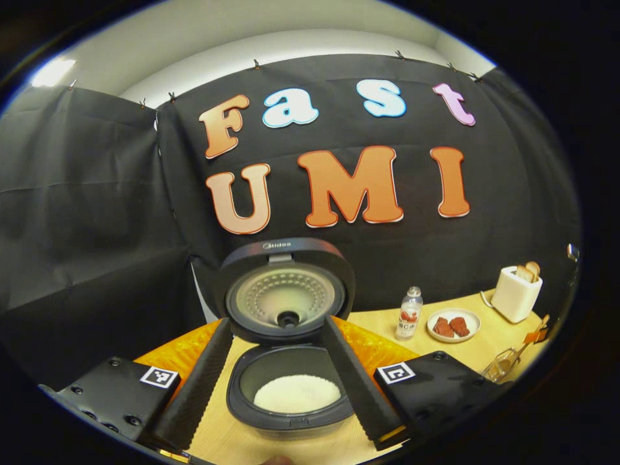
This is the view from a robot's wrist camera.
Between the surface at (227,120) and the surface at (255,251), which is further from where the shot was taken? Answer in a sentence.

For the surface at (255,251) versus the surface at (227,120), the deeper object is the surface at (227,120).

distance from camera to the surface at (163,352) (centimeters)? Answer in a sentence.

The range from the camera to the surface at (163,352) is 7.5 centimetres.

Tell me if the surface at (194,372) is beyond 3 centimetres from the camera.

Yes

Can you tell how far the surface at (227,121) is from the camera (centimeters)? Answer in a sentence.

Along the camera's viewing axis, the surface at (227,121) is 74.8 centimetres out.

